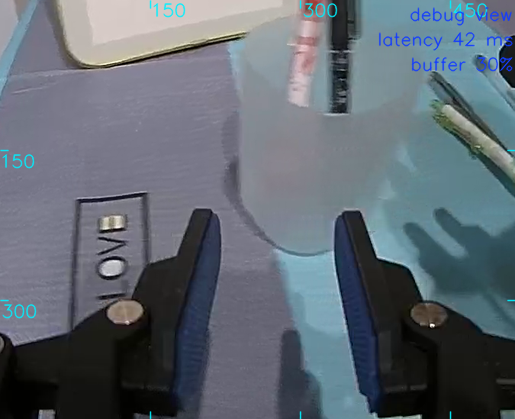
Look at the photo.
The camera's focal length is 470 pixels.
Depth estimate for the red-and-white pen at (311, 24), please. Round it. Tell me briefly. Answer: It's about 0.19 m away.
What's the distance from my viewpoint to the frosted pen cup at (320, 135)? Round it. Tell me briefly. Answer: Looks like 0.17 m.
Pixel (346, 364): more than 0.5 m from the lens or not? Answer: no
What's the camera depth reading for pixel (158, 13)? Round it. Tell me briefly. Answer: 0.31 m or so.
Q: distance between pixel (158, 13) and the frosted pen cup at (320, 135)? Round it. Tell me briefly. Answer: The distance is about 0.20 m.
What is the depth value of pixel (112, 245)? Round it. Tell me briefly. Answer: I'd estimate 0.23 m.
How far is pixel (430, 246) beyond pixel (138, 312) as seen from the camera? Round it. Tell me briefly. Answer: It's 0.15 m farther away.
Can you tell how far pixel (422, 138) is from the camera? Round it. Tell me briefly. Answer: It's 0.29 m away.
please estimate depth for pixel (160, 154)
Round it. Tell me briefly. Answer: Roughly 0.27 m.
